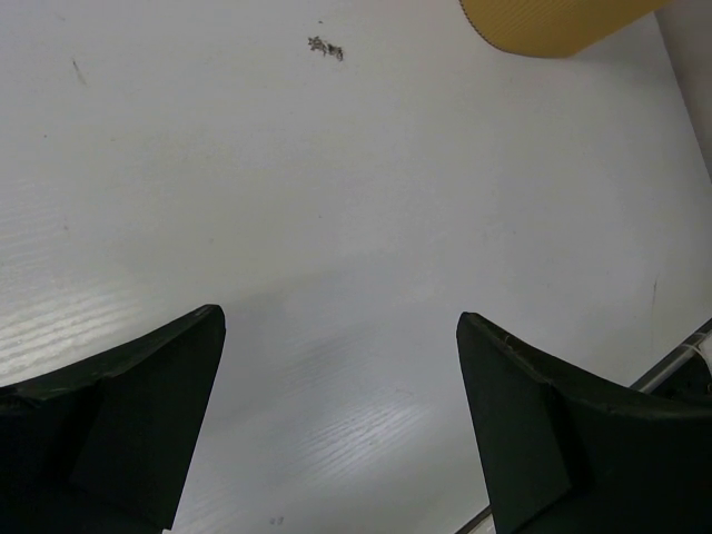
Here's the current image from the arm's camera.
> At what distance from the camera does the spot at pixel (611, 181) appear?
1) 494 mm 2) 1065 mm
1) 494 mm
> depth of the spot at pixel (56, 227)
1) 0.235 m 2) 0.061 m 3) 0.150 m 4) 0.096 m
1) 0.235 m
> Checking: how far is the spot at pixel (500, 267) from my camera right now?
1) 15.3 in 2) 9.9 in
1) 15.3 in
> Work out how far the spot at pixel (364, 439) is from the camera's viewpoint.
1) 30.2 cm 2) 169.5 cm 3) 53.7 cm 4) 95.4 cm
1) 30.2 cm
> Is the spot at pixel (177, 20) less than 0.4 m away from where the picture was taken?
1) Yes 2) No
1) Yes
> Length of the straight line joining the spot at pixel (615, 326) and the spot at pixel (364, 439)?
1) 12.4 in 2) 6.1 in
1) 12.4 in
